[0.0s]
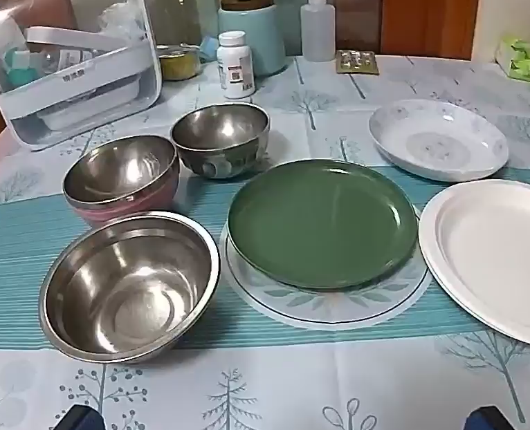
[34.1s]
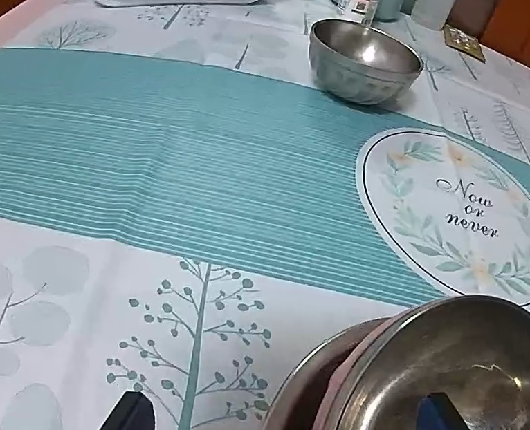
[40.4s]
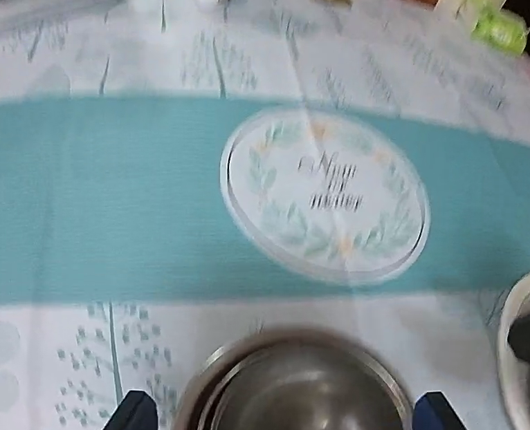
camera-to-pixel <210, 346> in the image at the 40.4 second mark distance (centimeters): 28.1
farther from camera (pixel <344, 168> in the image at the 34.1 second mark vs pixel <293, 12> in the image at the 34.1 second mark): pixel <293, 12> in the image at the 34.1 second mark
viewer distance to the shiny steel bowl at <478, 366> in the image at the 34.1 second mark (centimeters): 14.3
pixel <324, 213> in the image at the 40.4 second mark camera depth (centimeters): 37.1
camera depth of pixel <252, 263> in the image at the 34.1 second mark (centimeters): 25.3
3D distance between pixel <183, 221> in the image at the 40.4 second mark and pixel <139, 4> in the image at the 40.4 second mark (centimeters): 37.3
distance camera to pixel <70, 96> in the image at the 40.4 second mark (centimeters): 39.5
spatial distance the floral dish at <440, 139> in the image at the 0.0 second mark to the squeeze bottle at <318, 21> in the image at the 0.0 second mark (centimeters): 33.3
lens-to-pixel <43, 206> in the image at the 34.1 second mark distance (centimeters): 25.5
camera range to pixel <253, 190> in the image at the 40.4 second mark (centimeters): 36.9
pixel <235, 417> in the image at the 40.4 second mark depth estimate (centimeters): 19.3
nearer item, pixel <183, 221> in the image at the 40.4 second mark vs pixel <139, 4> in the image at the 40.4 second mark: pixel <183, 221> in the image at the 40.4 second mark
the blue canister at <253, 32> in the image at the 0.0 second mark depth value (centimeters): 64.2
